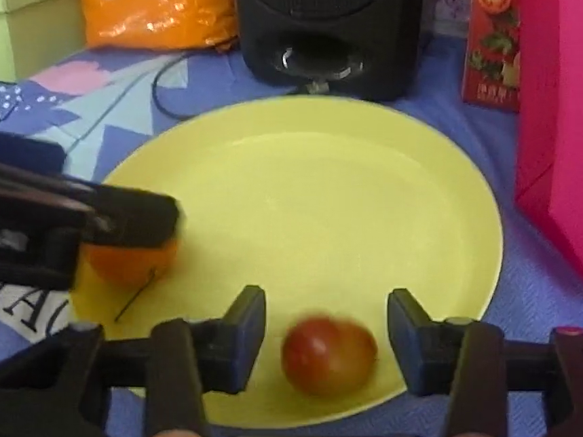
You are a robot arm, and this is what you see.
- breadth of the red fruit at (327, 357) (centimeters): 3.0
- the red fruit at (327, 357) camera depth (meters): 0.148
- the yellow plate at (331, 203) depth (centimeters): 23.4
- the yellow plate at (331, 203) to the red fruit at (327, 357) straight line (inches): 3.8
